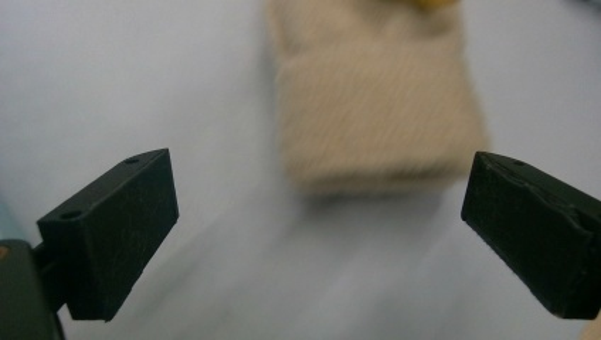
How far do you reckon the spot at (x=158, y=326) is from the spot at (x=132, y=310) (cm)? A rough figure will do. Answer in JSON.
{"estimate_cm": 1}
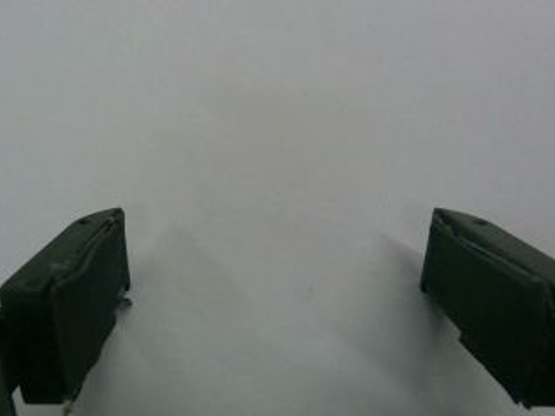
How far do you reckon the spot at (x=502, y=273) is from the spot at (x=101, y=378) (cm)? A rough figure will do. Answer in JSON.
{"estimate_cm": 9}
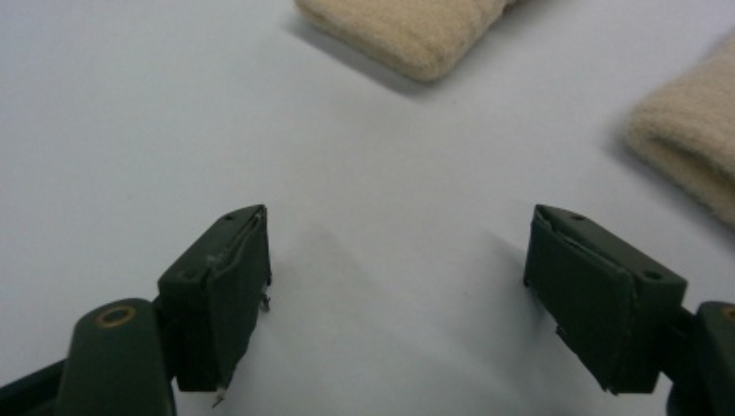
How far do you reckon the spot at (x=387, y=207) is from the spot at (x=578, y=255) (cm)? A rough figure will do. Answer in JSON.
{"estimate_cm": 6}
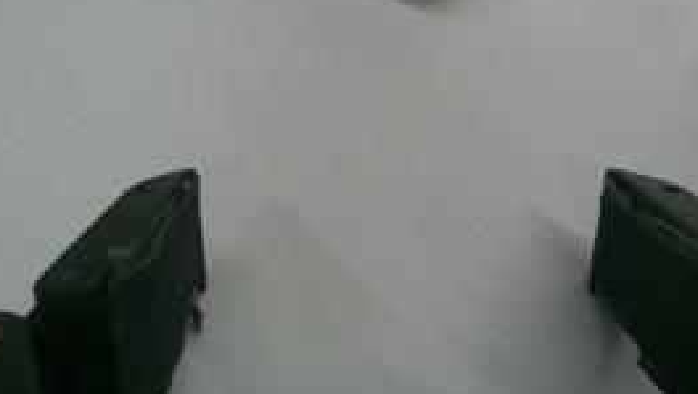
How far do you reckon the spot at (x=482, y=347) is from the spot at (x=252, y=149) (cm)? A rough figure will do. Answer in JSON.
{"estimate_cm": 6}
